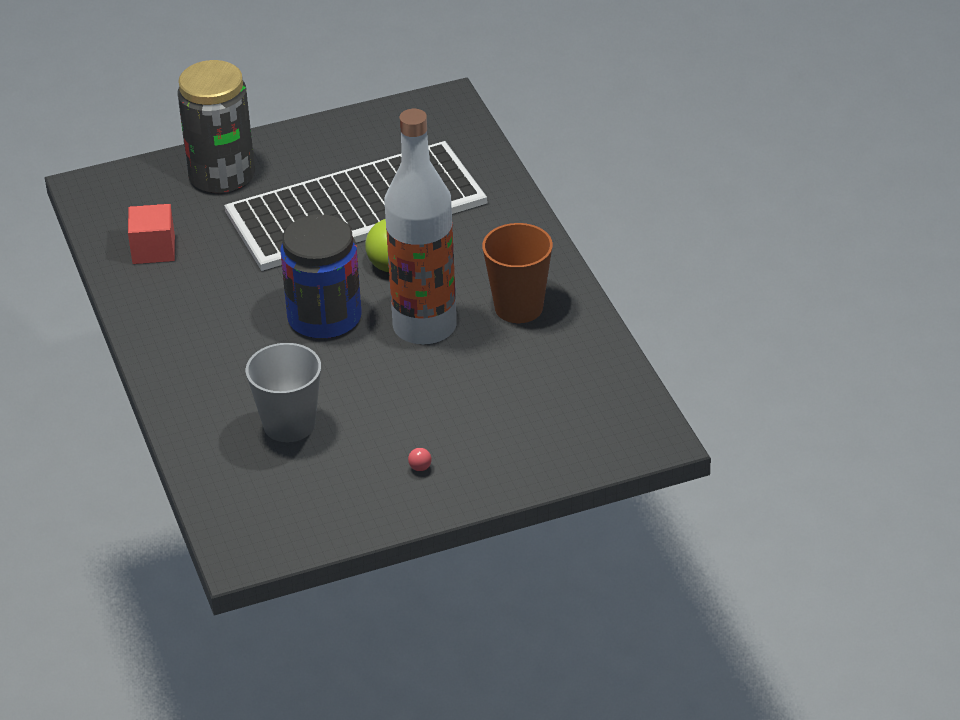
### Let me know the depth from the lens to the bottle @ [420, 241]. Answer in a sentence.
That's 287 cm.

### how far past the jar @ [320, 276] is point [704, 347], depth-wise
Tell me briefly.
About 124 cm.

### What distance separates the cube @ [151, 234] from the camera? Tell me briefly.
Depth: 307 cm.

